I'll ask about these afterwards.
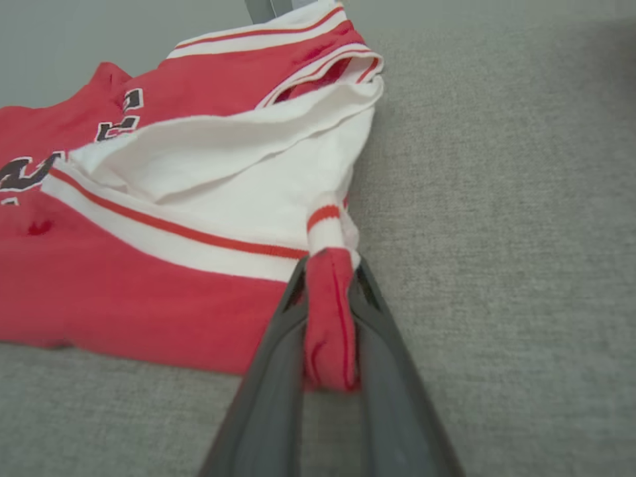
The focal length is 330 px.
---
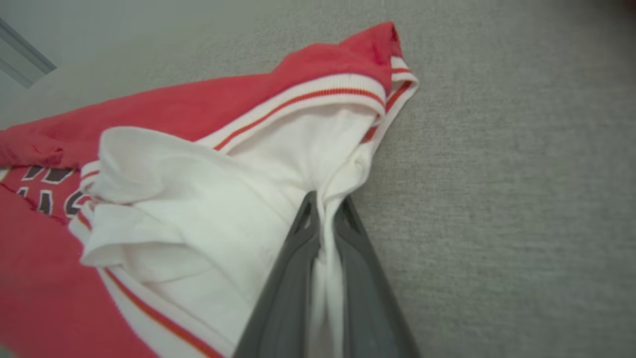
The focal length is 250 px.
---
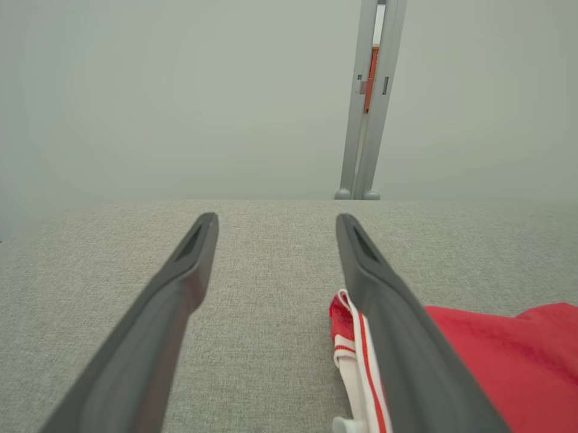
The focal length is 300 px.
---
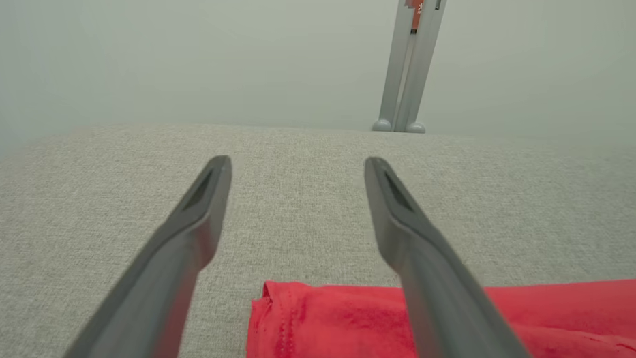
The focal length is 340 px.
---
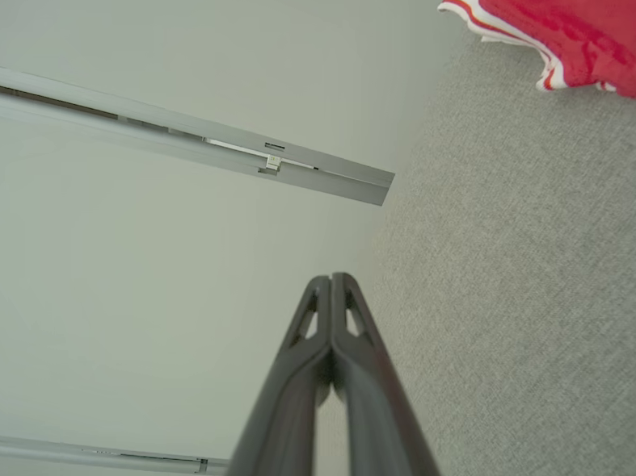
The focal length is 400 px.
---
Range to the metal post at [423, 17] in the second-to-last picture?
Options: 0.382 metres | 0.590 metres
0.590 metres
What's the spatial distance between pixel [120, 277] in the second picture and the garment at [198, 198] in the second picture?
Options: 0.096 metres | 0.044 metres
0.044 metres
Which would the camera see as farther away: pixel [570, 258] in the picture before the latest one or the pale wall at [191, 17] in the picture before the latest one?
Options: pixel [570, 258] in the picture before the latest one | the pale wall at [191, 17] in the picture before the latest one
the pale wall at [191, 17] in the picture before the latest one
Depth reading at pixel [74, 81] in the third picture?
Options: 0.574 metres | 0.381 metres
0.574 metres
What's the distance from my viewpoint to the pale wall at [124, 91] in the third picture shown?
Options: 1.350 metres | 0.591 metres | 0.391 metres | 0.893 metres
0.591 metres
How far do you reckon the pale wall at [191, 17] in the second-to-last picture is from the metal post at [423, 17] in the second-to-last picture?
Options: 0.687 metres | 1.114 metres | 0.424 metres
0.424 metres
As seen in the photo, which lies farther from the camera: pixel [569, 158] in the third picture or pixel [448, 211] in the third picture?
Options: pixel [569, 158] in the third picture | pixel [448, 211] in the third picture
pixel [569, 158] in the third picture
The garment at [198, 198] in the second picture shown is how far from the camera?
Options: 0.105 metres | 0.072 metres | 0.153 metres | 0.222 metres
0.105 metres
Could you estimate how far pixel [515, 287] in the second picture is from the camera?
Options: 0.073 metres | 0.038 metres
0.073 metres
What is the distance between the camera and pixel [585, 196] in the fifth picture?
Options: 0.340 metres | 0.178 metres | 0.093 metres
0.178 metres
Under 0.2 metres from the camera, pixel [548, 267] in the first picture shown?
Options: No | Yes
Yes
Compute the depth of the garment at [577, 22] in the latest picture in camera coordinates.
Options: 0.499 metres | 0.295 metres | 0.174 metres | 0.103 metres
0.174 metres
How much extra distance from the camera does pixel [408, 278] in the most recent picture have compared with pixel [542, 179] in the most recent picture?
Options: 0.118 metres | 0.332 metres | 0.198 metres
0.118 metres
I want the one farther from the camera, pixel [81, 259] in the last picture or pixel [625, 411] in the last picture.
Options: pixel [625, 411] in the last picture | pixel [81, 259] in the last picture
pixel [81, 259] in the last picture
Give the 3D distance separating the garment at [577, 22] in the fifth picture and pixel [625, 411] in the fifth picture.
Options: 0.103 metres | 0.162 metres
0.162 metres
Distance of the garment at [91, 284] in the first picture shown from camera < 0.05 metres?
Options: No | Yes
No
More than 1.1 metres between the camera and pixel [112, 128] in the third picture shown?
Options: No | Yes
No
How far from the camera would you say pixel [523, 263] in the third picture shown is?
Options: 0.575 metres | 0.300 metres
0.300 metres
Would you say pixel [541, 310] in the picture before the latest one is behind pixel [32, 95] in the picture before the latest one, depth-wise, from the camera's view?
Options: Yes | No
No
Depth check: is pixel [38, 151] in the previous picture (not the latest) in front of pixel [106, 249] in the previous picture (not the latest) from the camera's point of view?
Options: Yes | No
No
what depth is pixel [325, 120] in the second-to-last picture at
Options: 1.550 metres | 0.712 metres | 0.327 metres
0.712 metres
